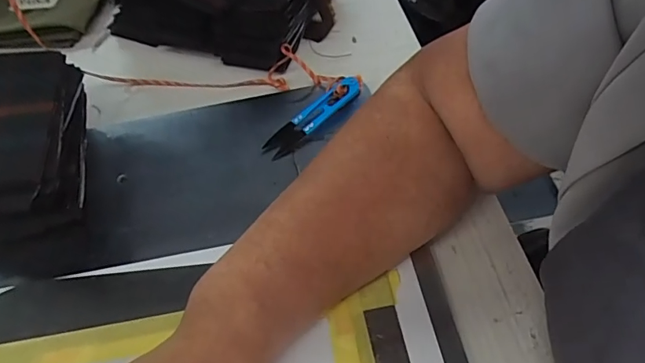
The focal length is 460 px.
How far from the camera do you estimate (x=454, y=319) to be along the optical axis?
30.0 centimetres

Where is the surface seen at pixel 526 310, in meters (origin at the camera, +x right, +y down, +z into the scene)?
(0.132, 0.083, 0.300)

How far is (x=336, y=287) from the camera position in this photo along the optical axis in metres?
0.274

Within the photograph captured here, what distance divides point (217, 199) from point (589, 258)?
261 mm

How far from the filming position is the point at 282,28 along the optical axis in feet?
1.394

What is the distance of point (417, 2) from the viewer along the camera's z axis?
2.197 feet

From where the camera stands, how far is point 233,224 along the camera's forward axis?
352mm

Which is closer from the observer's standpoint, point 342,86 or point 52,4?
point 342,86

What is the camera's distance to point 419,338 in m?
0.290

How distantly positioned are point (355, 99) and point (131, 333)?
0.872 feet

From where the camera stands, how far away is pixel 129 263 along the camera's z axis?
337 millimetres

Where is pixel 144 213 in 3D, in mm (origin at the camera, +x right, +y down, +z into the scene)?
(-141, 25, 368)

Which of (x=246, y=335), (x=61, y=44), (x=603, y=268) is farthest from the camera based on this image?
(x=61, y=44)

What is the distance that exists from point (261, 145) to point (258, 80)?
85 mm

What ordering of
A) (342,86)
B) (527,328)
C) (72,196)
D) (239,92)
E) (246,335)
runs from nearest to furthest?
(246,335)
(527,328)
(72,196)
(342,86)
(239,92)

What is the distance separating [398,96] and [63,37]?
41.0 centimetres

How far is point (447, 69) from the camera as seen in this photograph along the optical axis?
296mm

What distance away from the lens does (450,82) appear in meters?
0.288

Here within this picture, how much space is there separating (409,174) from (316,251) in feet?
0.246

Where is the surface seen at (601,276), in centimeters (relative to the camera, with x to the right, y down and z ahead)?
(12.1, 4.1, 20.1)

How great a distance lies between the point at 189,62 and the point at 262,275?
307mm

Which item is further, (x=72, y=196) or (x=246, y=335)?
(x=72, y=196)

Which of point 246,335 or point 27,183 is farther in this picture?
point 27,183
